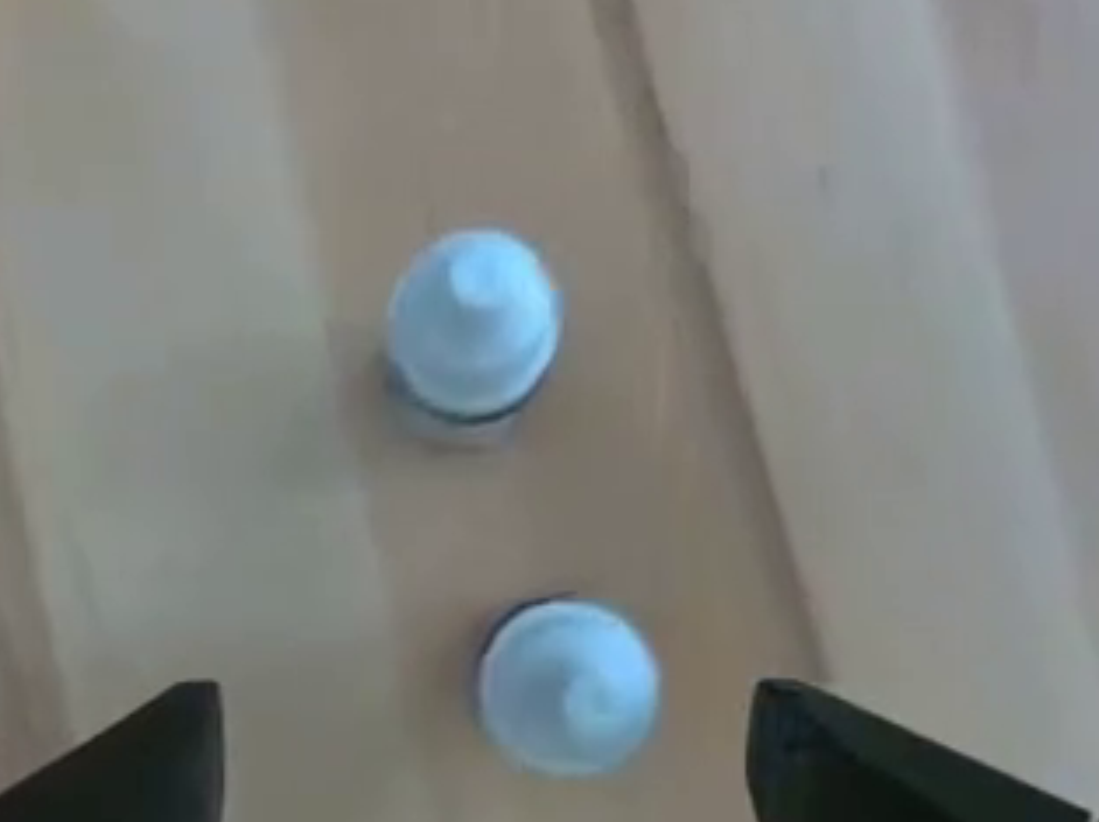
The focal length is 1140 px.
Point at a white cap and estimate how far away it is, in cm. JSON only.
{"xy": [474, 295], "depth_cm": 10.7}
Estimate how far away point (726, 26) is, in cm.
15.4
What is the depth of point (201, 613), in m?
0.152
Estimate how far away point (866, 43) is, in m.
0.154
